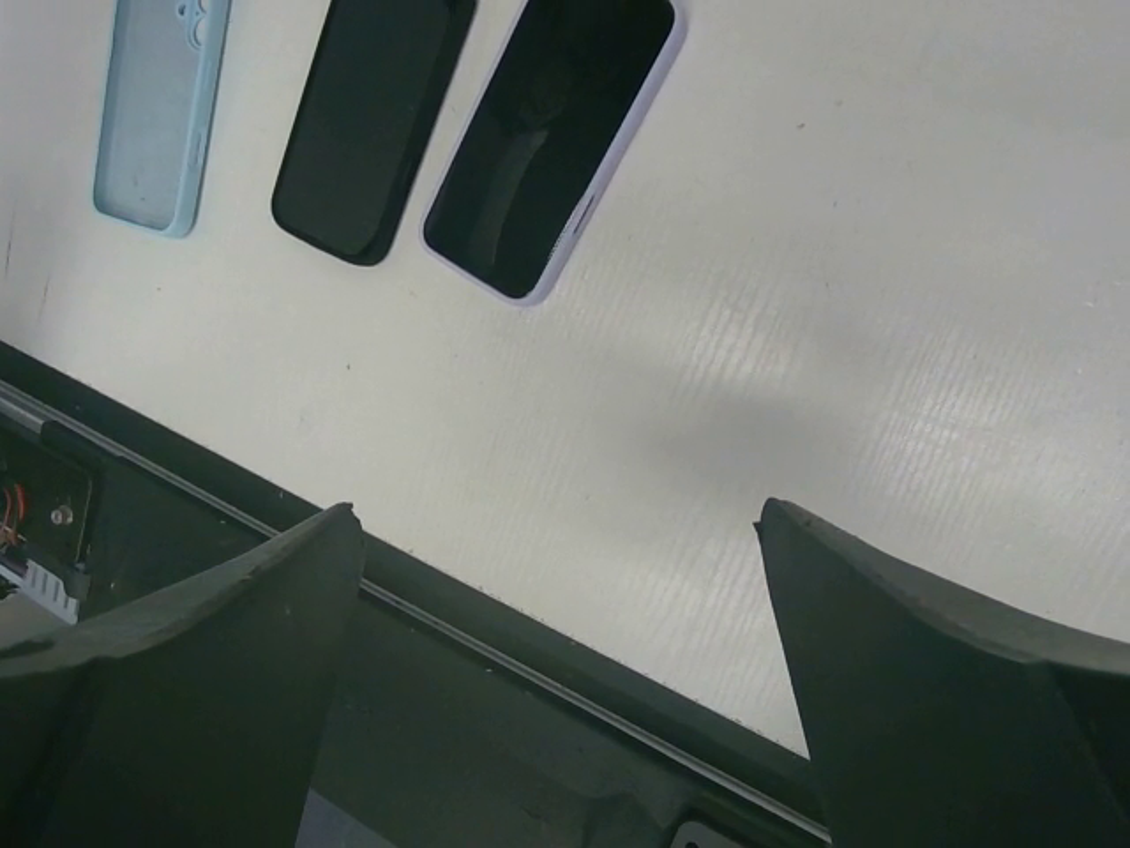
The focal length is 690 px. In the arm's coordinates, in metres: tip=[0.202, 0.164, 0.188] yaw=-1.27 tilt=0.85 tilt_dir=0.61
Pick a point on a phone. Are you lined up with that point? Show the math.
Phone: pixel (385, 57)
Where the gripper would land if it went straight down: (693, 440)
Gap right in the image ≈ -0.152 m
Gap up in the image ≈ 0.189 m
Image right, in the arm's axes = (cos(yaw), sin(yaw)) = (cos(-1.27), sin(-1.27)) = (0.296, -0.955)
Image up, in the arm's axes = (-sin(yaw), cos(yaw)) = (0.955, 0.296)
Move = gap right × image right + gap up × image up = -0.152 × (0.296, -0.955) + 0.189 × (0.955, 0.296) = (0.136, 0.201) m
Target = tip + move = (0.202, 0.164) + (0.136, 0.201) = (0.338, 0.365) m
Distance to move = √(0.136² + 0.201²) = 0.243 m
Lined up (within 0.02 m)? 0.243 ≥ 0.02, so no
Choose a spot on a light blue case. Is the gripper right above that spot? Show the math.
Light blue case: pixel (163, 78)
Where the gripper would land if it went straight down: (693, 440)
Gap right in the image ≈ -0.310 m
Gap up in the image ≈ 0.207 m
Image right, in the arm's axes = (cos(yaw), sin(yaw)) = (cos(-1.27), sin(-1.27)) = (0.296, -0.955)
Image up, in the arm's axes = (-sin(yaw), cos(yaw)) = (0.955, 0.296)
Move = gap right × image right + gap up × image up = -0.310 × (0.296, -0.955) + 0.207 × (0.955, 0.296) = (0.106, 0.357) m
Target = tip + move = (0.202, 0.164) + (0.106, 0.357) = (0.308, 0.521) m
Distance to move = √(0.106² + 0.357²) = 0.372 m
Lined up (within 0.02 m)? 0.372 ≥ 0.02, so no
